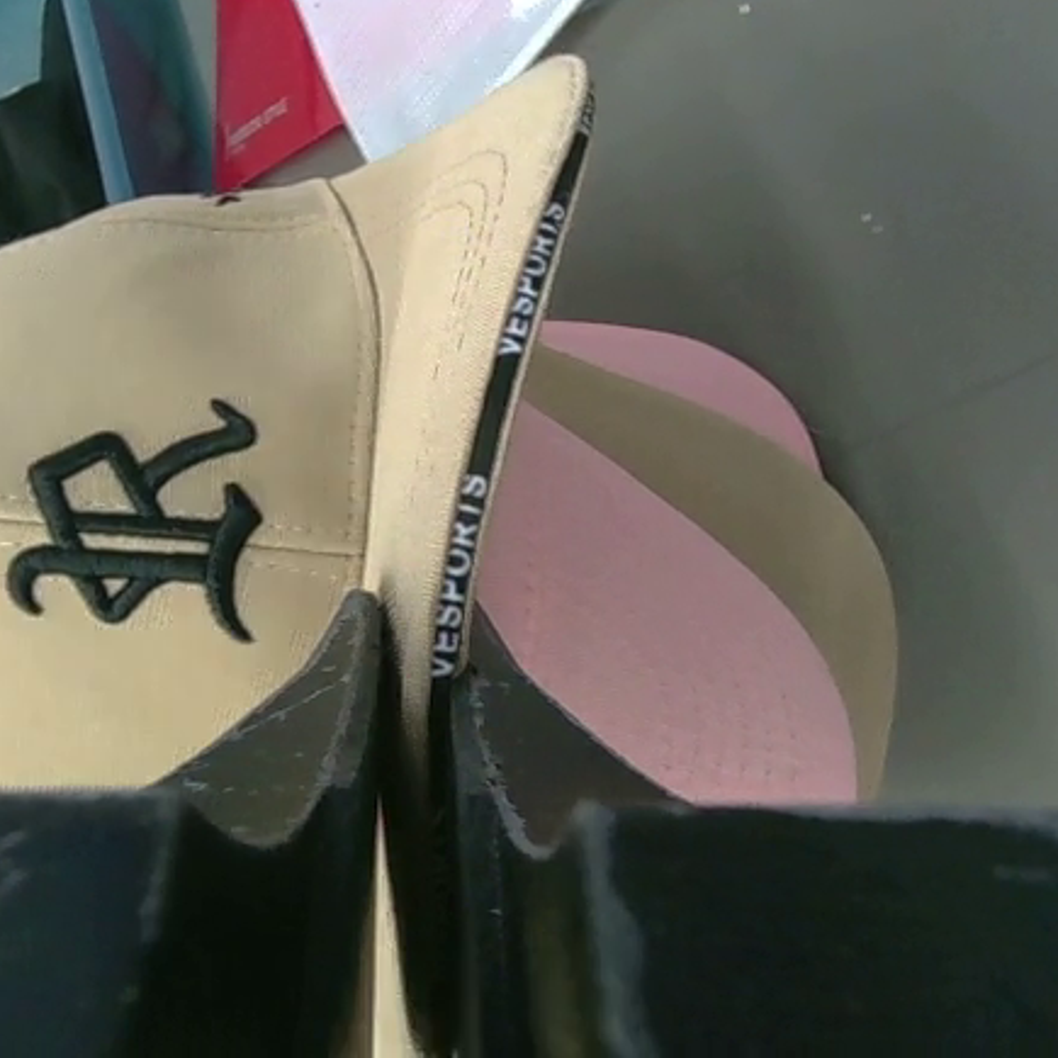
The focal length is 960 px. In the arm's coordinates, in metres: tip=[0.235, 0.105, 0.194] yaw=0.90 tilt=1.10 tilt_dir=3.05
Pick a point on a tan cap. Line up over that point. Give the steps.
Tan cap: pixel (74, 504)
Going straight down, the gripper lands at: (868, 546)
Offset right in the image: about -0.055 m
Offset up in the image: about 0.015 m
Image right, in the arm's axes = (cos(yaw), sin(yaw)) = (cos(0.90), sin(0.90)) = (0.622, 0.783)
Image up, in the arm's axes = (-sin(yaw), cos(yaw)) = (-0.783, 0.622)
Move = offset right * image right + offset up * image up = -0.055 * (0.622, 0.783) + 0.015 * (-0.783, 0.622) = (-0.046, -0.034) m
Target = tip + move = (0.235, 0.105) + (-0.046, -0.034) = (0.189, 0.071) m
Distance to move = sqrt((-0.046)^2 + (-0.034)^2) = 0.057 m
Lined up before the move (within 0.02 m)? 0.057 >= 0.02, so no
